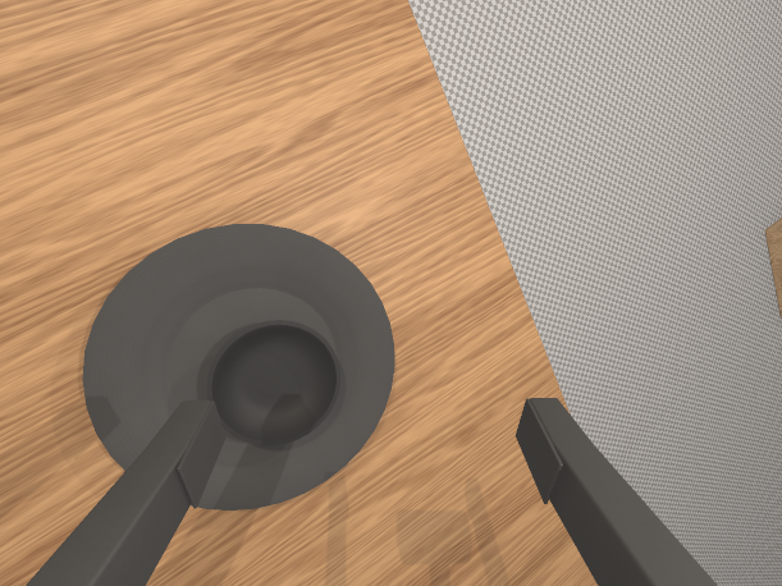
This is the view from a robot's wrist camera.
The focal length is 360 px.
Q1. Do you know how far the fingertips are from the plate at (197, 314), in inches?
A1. ~6.9 in

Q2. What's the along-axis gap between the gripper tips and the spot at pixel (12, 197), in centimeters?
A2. ~13.2 cm

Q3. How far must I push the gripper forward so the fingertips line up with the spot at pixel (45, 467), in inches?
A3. ~2.8 in

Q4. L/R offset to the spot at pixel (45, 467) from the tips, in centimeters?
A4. 20.0 cm to the left

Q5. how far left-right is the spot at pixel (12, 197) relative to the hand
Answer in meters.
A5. 0.200 m to the left

